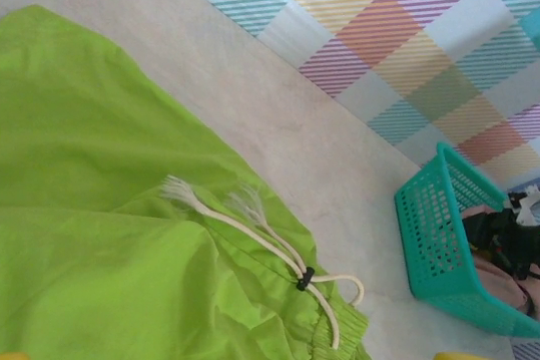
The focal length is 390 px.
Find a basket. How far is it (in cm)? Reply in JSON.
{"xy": [448, 186], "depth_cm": 55.9}
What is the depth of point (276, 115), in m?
0.542
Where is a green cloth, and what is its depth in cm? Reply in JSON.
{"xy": [176, 346], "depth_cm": 27.3}
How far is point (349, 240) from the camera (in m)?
0.538
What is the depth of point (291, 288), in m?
0.348
